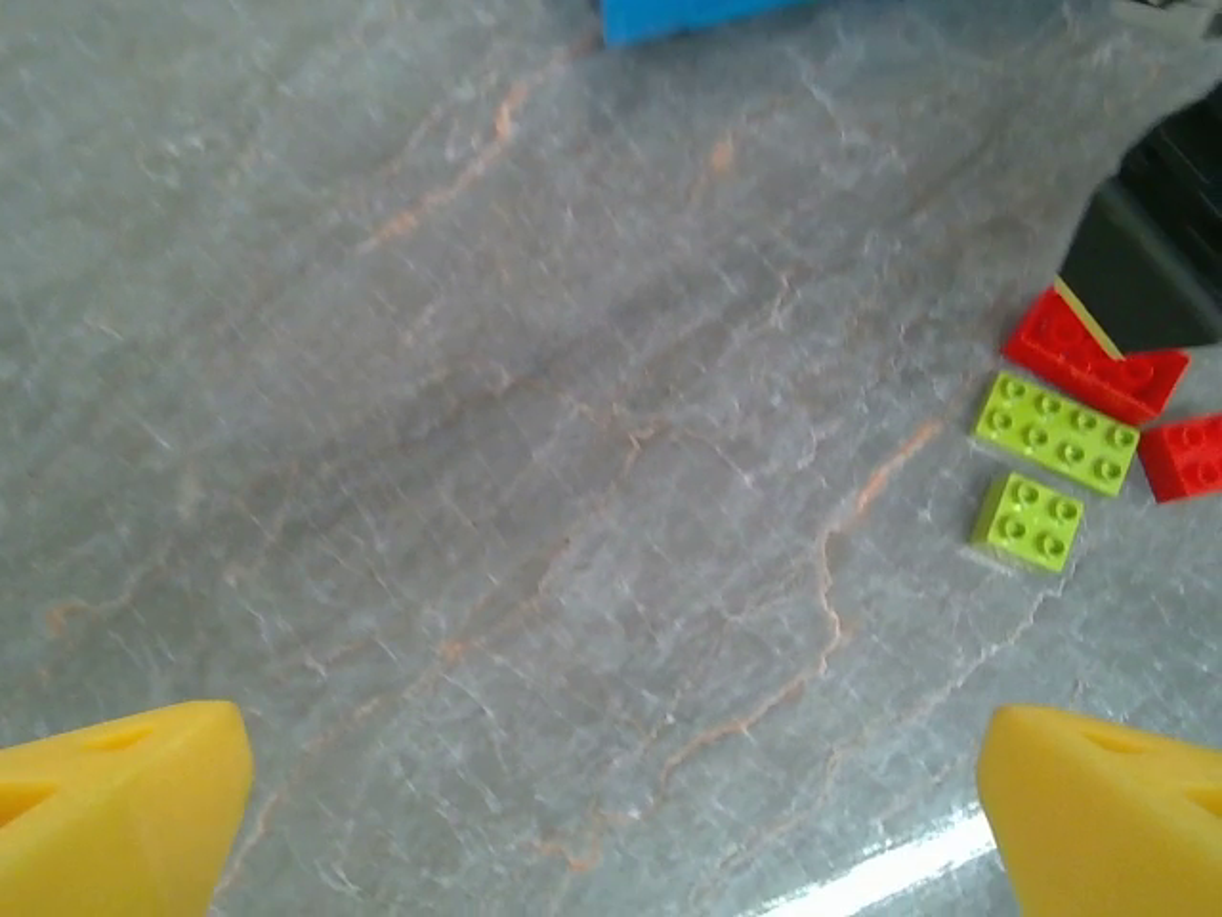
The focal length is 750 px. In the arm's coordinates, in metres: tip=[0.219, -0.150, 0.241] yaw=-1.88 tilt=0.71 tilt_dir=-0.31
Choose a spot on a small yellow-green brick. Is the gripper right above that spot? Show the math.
Small yellow-green brick: at (1028, 524)
Spot straight below the gripper: (620, 680)
Offset right in the picture ~ 0.168 m
Offset up in the picture ~ 0.061 m
Picture right, in the arm's axes = (cos(yaw), sin(yaw)) = (cos(-1.88), sin(-1.88)) = (-0.304, -0.953)
Picture up, in the arm's axes = (-sin(yaw), cos(yaw)) = (0.953, -0.304)
Move = offset right * picture right + offset up * picture up = 0.168 * (-0.304, -0.953) + 0.061 * (0.953, -0.304) = (0.007, -0.179) m
Goal = tip + move = (0.219, -0.150) + (0.007, -0.179) = (0.226, -0.329) m
Distance to move = sqrt(0.007**2 + (-0.179)**2) = 0.179 m
Lined up (within 0.02 m)? 0.179 >= 0.02, so no
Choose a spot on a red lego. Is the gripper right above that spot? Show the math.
Red lego: at (1054, 344)
Spot straight below the gripper: (620, 680)
Offset right in the picture ~ 0.190 m
Offset up in the picture ~ 0.138 m
Picture right, in the arm's axes = (cos(yaw), sin(yaw)) = (cos(-1.88), sin(-1.88)) = (-0.304, -0.953)
Picture up, in the arm's axes = (-sin(yaw), cos(yaw)) = (0.953, -0.304)
Move = offset right * picture right + offset up * picture up = 0.190 * (-0.304, -0.953) + 0.138 * (0.953, -0.304) = (0.074, -0.223) m
Goal = tip + move = (0.219, -0.150) + (0.074, -0.223) = (0.293, -0.373) m
Distance to move = sqrt(0.074**2 + (-0.223)**2) = 0.235 m
Lined up (within 0.02 m)? 0.235 >= 0.02, so no
